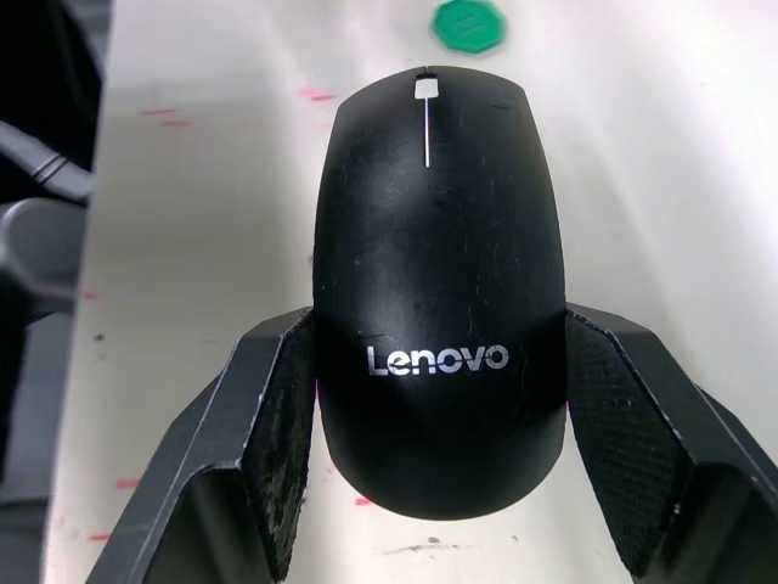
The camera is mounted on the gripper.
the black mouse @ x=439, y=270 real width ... 5.0 cm
